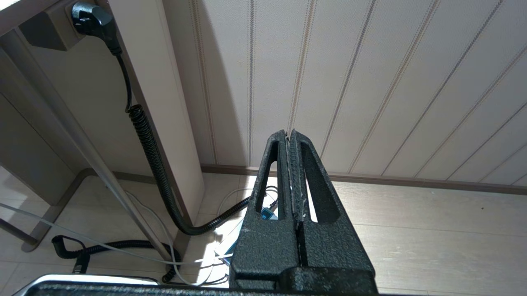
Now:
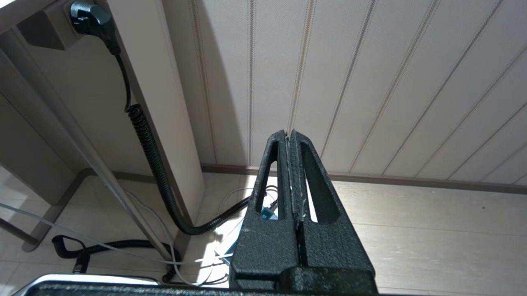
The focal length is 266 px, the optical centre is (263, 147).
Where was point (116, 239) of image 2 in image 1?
[116, 239]
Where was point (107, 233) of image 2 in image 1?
[107, 233]
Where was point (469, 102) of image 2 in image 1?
[468, 103]
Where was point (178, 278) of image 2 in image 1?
[178, 278]
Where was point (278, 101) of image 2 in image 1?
[278, 102]
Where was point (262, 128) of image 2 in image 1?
[262, 128]
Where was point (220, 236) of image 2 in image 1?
[220, 236]
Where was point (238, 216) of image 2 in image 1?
[237, 216]
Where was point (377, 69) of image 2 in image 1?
[377, 70]
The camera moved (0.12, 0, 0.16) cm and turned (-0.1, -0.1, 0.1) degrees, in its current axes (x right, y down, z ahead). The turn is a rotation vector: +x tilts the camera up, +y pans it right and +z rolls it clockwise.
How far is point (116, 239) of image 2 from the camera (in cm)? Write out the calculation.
Same point in image 1: (116, 239)
Lens distortion: small
Without the rotation = (116, 239) rotated by (0.1, 0.1, -0.1) degrees = (117, 239)
Shift in x = 117 - 116 = 1 px, too small to triangulate
Estimated depth ≈ 84.2 cm
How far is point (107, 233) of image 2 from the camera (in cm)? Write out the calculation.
Same point in image 1: (107, 233)
Lens distortion: small
Without the rotation = (107, 233) rotated by (0.1, 0.1, -0.1) degrees = (108, 233)
Shift in x = 108 - 107 = 1 px, too small to triangulate
Estimated depth ≈ 85.5 cm
